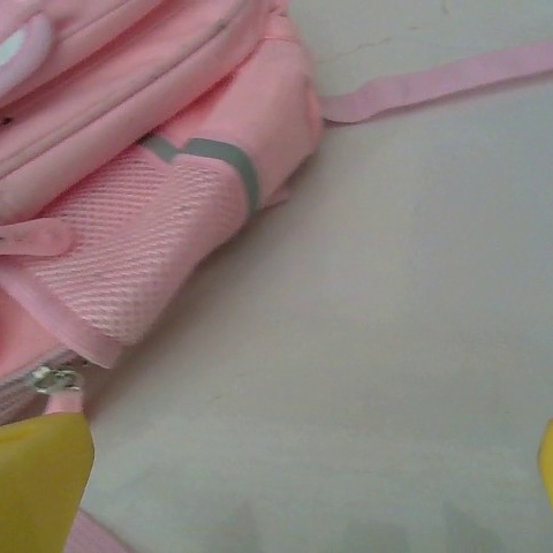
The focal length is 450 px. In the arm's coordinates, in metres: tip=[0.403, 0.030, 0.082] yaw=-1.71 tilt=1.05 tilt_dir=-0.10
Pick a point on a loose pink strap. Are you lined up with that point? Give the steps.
Loose pink strap: at (484, 72)
Where the gripper would land if lowered vertically: (329, 488)
Gap right in the picture ≈ 0.092 m
Gap up in the picture ≈ 0.214 m
Picture right, in the arm's axes = (cos(yaw), sin(yaw)) = (cos(-1.71), sin(-1.71)) = (-0.139, -0.990)
Picture up, in the arm's axes = (-sin(yaw), cos(yaw)) = (0.990, -0.139)
Move = gap right × picture right + gap up × picture up = 0.092 × (-0.139, -0.990) + 0.214 × (0.990, -0.139) = (0.199, -0.121) m
Goal = tip + move = (0.403, 0.030) + (0.199, -0.121) = (0.602, -0.091) m
Length of the move = √(0.199² + (-0.121)²) = 0.233 m
Lined up (within 0.02 m)? 0.233 ≥ 0.02, so no
